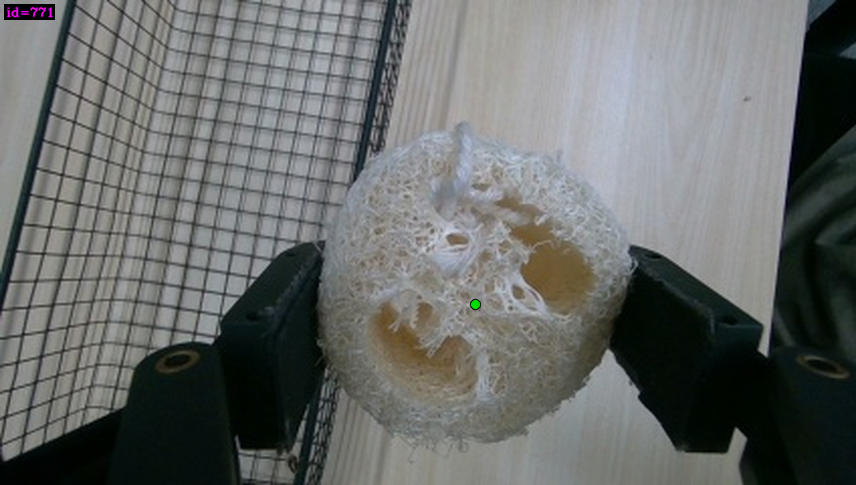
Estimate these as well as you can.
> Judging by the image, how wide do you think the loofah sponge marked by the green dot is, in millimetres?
58 mm
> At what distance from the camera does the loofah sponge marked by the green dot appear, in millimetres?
78 mm
